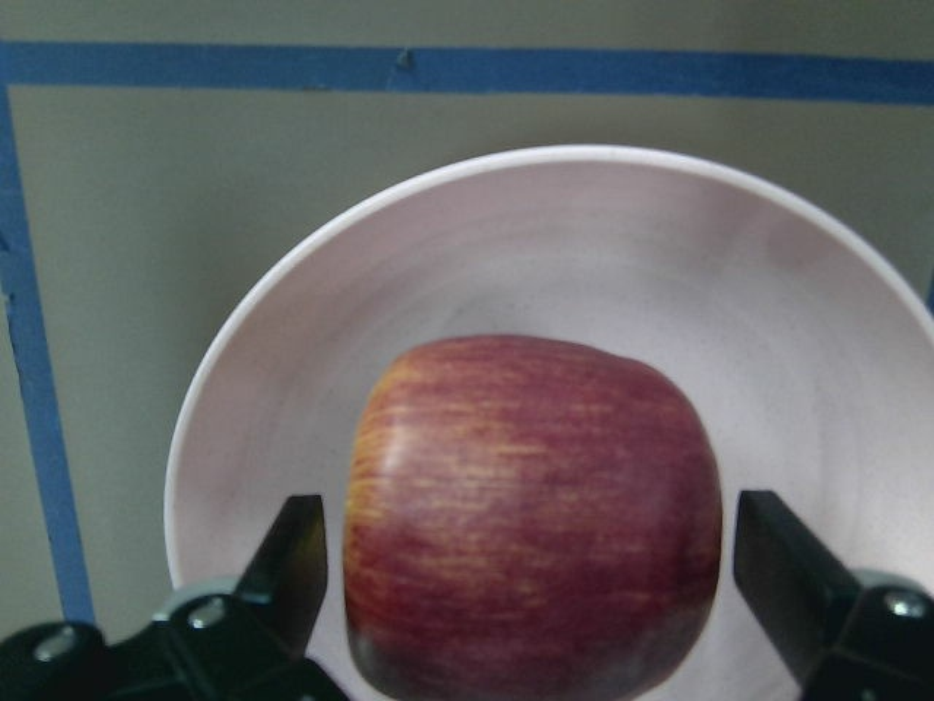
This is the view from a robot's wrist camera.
In this picture, how far from the camera is the bowl seen at (673, 262)?
Answer:
16.0 cm
How far do I need to slide sideways to line up with the bowl seen at (673, 262)?
Answer:
Right 3.4 cm
Current distance from fingertips to the apple seen at (533, 519)?
Answer:
5.3 cm
In the camera's picture, would you move the gripper up or down to point at the bowl seen at (673, 262)?
Answer:
Up
